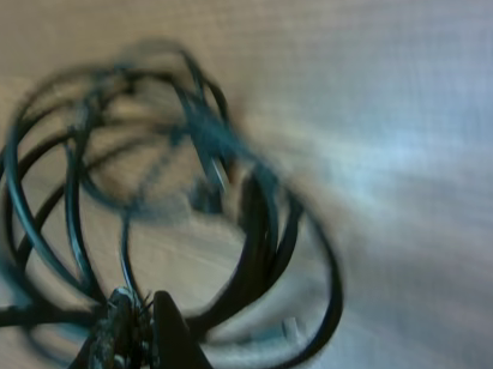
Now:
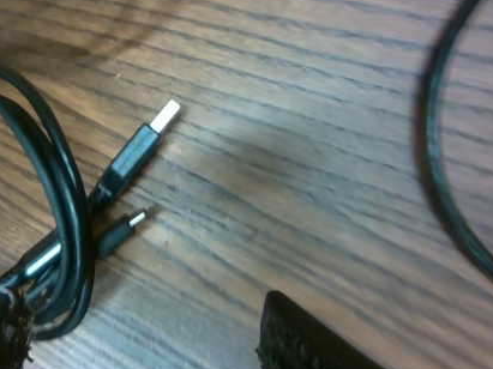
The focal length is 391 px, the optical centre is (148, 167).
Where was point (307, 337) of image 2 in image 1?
on the gripper
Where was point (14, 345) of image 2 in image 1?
on the gripper
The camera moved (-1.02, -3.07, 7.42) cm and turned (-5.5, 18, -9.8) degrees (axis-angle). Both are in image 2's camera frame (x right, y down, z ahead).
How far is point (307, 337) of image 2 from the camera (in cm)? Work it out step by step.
Match in image 1: it moves with the camera, so can't triangulate
Depth by eye ≈ 7.0 cm
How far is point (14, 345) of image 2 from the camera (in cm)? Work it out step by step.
Match in image 1: it moves with the camera, so can't triangulate
Depth by eye ≈ 8.5 cm
